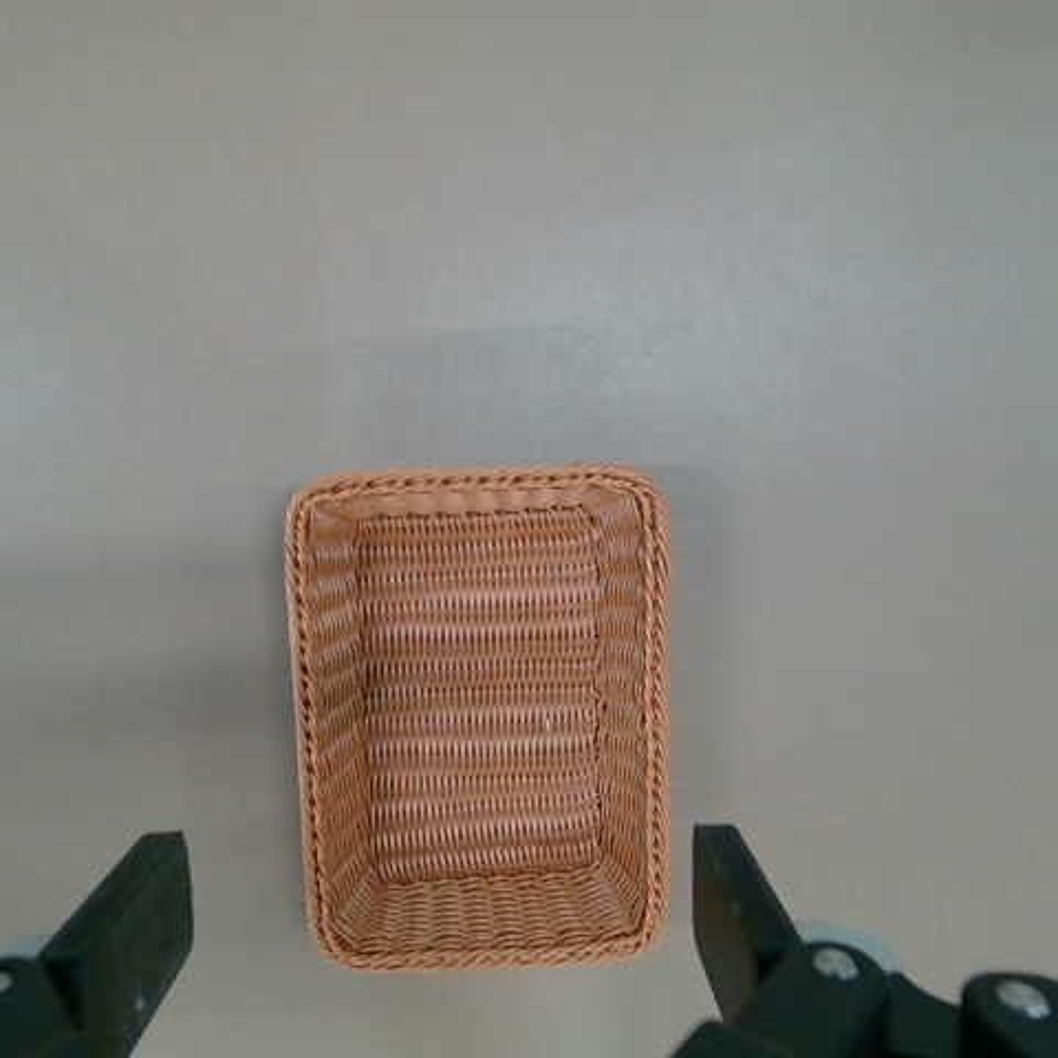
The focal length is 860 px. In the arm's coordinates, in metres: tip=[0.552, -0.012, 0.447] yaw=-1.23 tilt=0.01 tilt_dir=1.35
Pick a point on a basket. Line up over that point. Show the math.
Basket: pixel (477, 611)
Where the gripper would land: (486, 550)
Error right in the image ≈ -0.008 m
Error up in the image ≈ -0.043 m
Image right, in the arm's axes = (cos(yaw), sin(yaw)) = (cos(-1.23), sin(-1.23)) = (0.334, -0.942)
Image up, in the arm's axes = (-sin(yaw), cos(yaw)) = (0.942, 0.334)
Move = error right × image right + error up × image up = -0.008 × (0.334, -0.942) + (-0.043) × (0.942, 0.334) = (-0.043, -0.007) m
Goal = tip + move = (0.552, -0.012) + (-0.043, -0.007) = (0.509, -0.019) m
Distance to move = √((-0.043)² + (-0.007)²) = 0.044 m
Lined up before moving (within 0.02 m)? 0.044 ≥ 0.02, so no
